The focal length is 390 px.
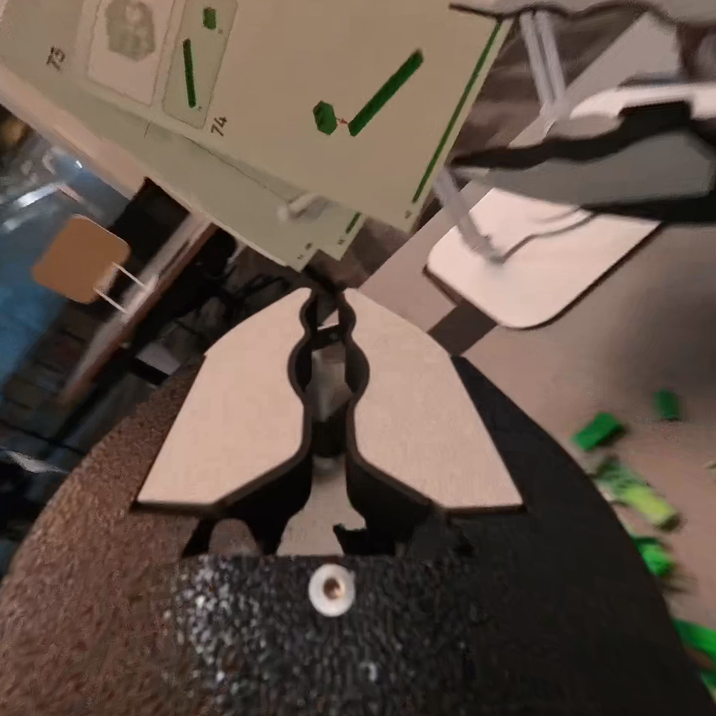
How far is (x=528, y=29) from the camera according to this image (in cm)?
28.4

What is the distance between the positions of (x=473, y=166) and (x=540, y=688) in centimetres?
17.3

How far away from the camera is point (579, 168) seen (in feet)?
0.496

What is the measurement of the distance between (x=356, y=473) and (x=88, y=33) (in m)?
0.216

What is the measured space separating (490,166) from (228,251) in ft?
5.150

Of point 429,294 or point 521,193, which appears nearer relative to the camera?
point 521,193

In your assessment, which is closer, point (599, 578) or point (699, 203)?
point (599, 578)

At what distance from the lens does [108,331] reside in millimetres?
1730

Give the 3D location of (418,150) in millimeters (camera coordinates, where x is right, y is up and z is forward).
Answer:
(27, 98, 174)

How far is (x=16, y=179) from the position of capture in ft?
9.332

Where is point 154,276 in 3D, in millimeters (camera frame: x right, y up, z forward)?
(-921, 374, 1632)

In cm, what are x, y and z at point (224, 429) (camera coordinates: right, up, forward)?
(-2.7, -1.3, 7.6)

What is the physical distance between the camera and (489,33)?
163 mm

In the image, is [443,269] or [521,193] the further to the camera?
[443,269]

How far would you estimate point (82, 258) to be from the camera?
141.8 cm

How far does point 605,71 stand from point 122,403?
4.394m

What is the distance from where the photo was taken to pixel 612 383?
240 mm

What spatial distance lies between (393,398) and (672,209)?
5.75 inches

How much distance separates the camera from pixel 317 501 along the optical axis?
34.7 centimetres

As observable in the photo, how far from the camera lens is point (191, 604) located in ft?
0.163

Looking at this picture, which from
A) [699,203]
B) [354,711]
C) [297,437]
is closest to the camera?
[354,711]

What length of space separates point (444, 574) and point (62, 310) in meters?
4.695

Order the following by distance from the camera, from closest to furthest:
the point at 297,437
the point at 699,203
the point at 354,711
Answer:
1. the point at 354,711
2. the point at 297,437
3. the point at 699,203
